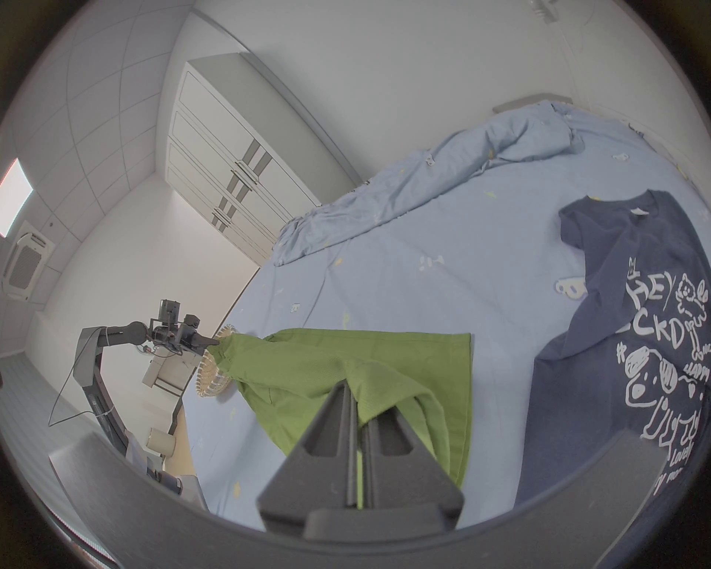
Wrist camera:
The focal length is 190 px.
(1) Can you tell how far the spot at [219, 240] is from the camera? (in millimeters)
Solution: 2995 millimeters.
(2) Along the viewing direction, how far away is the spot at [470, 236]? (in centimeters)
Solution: 31.5 centimeters.
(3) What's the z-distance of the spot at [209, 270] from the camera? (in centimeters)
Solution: 293.7 centimeters.
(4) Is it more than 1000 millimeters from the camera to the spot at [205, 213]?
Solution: Yes.
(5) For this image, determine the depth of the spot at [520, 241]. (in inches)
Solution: 9.4 inches.
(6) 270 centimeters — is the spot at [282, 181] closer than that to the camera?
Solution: Yes.
